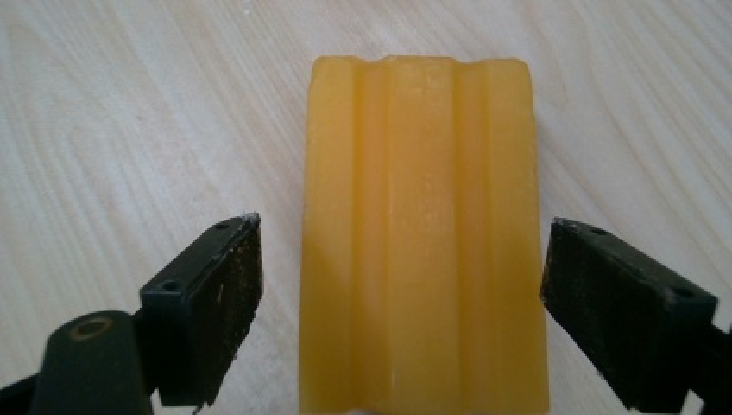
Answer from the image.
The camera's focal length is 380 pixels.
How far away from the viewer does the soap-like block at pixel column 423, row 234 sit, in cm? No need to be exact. 12 centimetres
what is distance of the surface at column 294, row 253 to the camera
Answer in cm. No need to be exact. 14 centimetres
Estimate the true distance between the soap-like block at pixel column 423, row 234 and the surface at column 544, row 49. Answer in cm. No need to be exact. 10 centimetres
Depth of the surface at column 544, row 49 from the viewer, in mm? 154 millimetres
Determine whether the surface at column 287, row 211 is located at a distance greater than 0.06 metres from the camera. Yes
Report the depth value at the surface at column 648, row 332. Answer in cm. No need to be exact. 6 centimetres
